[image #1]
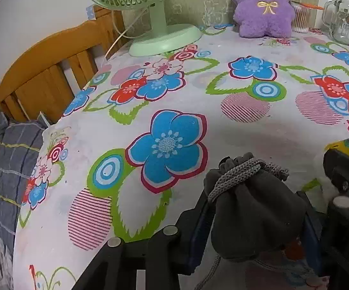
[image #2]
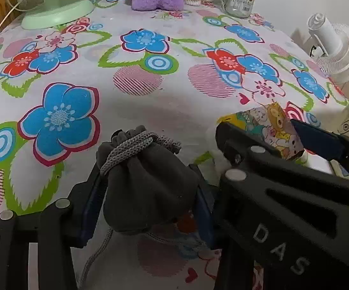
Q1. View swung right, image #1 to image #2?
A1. Yes.

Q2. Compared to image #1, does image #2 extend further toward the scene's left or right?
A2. Right.

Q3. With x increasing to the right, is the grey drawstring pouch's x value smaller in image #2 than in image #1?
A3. Yes.

